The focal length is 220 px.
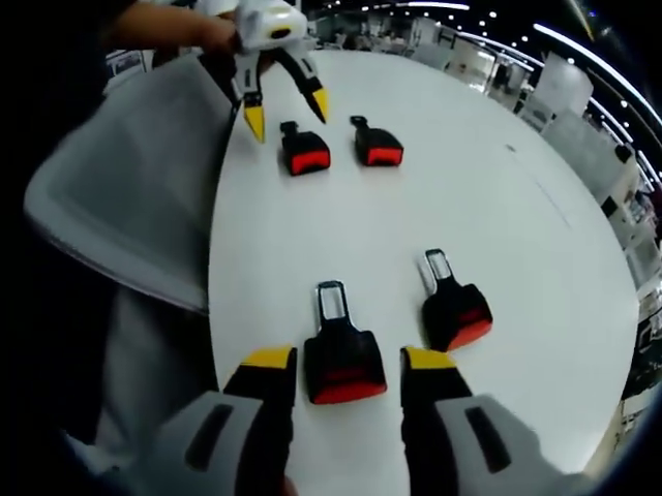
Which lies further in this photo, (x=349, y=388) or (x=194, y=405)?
(x=349, y=388)

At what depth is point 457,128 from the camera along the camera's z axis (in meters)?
0.367

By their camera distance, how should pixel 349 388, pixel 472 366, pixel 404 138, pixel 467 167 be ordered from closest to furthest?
pixel 349 388, pixel 472 366, pixel 467 167, pixel 404 138

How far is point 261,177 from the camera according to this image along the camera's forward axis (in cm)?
24.1

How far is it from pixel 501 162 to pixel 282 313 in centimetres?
45.2

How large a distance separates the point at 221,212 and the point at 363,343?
0.193m

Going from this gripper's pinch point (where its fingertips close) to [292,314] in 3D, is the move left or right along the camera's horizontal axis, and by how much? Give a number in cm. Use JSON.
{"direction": "left", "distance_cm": 4.0}

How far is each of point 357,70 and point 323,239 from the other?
79.3cm

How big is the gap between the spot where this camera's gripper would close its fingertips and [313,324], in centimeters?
4.1

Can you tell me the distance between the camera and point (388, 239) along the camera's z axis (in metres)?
0.201

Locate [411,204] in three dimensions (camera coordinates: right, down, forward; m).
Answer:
(0.080, -0.055, 0.227)

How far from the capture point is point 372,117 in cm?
34.6

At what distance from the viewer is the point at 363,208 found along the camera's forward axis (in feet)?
0.720

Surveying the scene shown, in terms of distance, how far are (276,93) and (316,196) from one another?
414 millimetres

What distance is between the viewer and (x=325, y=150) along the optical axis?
0.225m

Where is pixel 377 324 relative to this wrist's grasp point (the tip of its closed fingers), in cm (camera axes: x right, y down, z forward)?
(2.5, -0.7, 3.4)

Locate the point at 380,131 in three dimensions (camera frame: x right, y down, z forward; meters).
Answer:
(0.056, -0.166, 0.261)

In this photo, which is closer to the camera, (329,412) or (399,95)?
(329,412)

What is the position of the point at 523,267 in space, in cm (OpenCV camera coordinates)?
(22.2, 1.6, 19.2)

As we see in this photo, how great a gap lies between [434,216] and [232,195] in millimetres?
228

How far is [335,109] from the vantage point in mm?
360

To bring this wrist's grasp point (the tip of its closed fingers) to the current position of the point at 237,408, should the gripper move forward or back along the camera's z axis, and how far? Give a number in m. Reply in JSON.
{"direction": "back", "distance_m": 0.074}

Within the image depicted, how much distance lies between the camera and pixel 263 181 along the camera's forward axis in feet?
0.777

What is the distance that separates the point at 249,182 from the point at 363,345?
0.709 feet

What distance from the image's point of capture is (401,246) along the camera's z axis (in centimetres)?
19.8

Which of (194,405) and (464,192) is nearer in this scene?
(194,405)

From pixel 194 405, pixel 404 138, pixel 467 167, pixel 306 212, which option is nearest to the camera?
pixel 194 405
